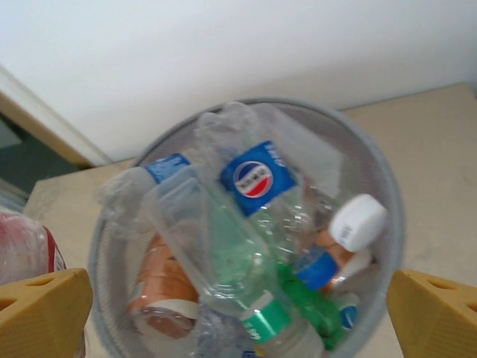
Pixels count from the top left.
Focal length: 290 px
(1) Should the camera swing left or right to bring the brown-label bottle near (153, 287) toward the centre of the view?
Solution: left
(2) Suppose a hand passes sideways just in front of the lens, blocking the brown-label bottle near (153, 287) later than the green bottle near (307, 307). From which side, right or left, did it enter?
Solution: right
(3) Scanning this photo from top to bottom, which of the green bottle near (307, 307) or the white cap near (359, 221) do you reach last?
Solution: the green bottle
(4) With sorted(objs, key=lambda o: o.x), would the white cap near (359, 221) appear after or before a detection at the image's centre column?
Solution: after
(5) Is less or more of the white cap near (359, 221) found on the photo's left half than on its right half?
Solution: less
